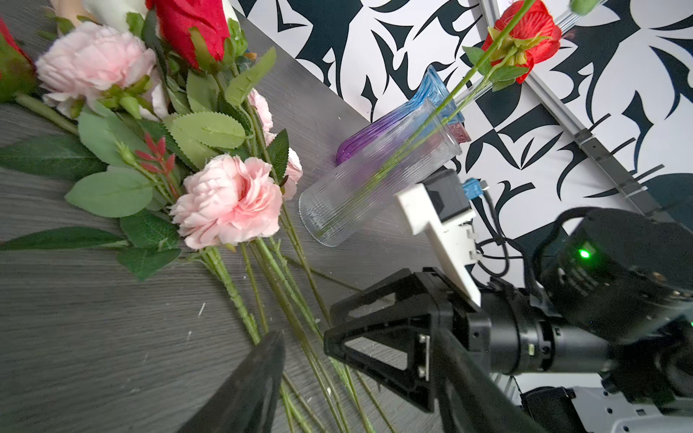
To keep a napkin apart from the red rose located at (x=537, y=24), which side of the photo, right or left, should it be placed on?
Left
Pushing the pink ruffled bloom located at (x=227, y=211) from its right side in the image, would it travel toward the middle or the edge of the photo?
The edge
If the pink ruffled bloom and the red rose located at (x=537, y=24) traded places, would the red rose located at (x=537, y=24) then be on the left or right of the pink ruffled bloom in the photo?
Left
